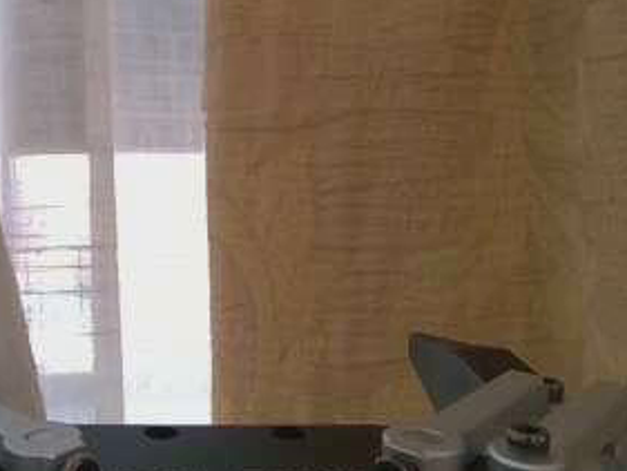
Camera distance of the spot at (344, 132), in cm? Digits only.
41.9
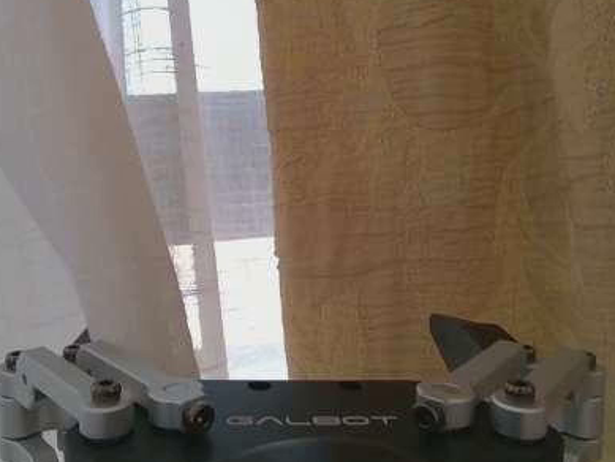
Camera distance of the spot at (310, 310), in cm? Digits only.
39.4
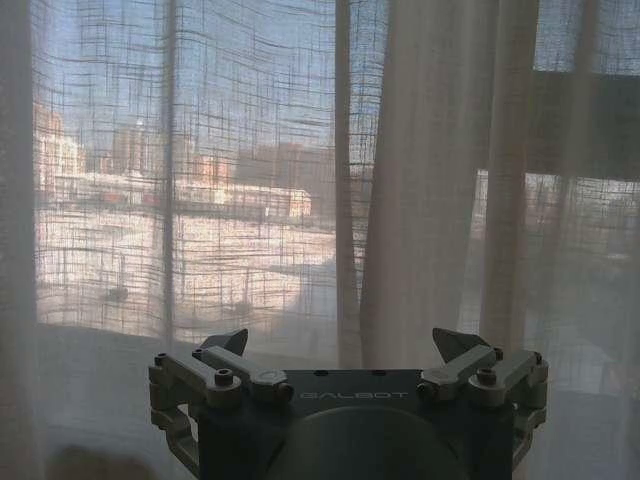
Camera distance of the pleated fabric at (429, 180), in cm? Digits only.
66.7
